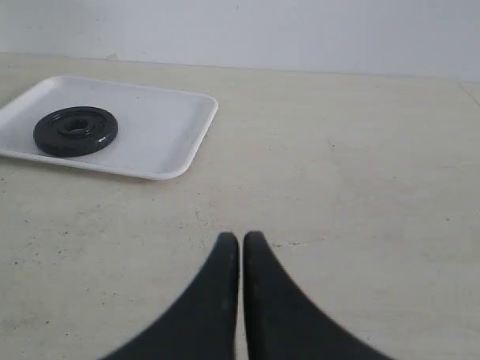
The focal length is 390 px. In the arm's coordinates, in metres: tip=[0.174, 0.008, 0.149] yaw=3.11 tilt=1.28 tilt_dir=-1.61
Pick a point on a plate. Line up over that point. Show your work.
Plate: at (76, 131)
Going straight down, the gripper lands: below the image
Offset right in the image ≈ -0.181 m
Offset up in the image ≈ 0.293 m
Image right, in the arm's axes = (cos(yaw), sin(yaw)) = (cos(3.11), sin(3.11)) = (-1.000, 0.032)
Image up, in the arm's axes = (-sin(yaw), cos(yaw)) = (-0.032, -1.000)
Move = offset right × image right + offset up × image up = -0.181 × (-1.000, 0.032) + 0.293 × (-0.032, -1.000) = (0.172, -0.299) m
New position = tip + move = (0.174, 0.008) + (0.172, -0.299) = (0.346, -0.291) m
Length of the move = √(0.172² + (-0.299)²) = 0.345 m
Already lined up (within 0.02 m)? 0.345 ≥ 0.02, so no
